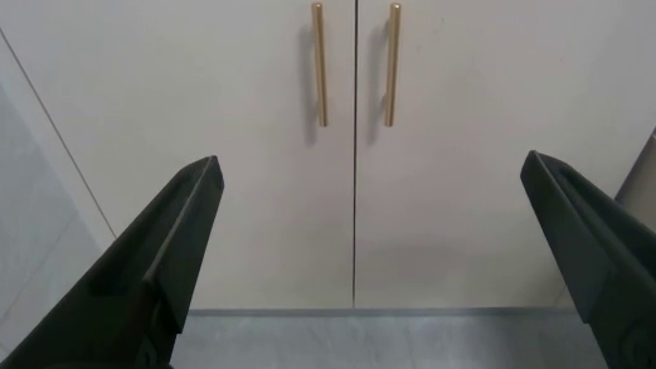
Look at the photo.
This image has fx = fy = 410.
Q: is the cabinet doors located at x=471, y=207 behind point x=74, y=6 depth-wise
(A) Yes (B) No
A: (A) Yes
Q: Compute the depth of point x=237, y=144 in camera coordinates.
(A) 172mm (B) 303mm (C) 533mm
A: (C) 533mm
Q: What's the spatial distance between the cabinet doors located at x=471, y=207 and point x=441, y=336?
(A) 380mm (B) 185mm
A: (A) 380mm
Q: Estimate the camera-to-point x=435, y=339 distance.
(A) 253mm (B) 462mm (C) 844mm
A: (C) 844mm
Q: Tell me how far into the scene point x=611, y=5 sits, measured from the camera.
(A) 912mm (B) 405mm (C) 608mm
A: (B) 405mm
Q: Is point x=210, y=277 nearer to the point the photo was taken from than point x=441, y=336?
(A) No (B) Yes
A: (B) Yes
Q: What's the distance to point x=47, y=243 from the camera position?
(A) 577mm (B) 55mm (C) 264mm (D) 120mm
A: (A) 577mm
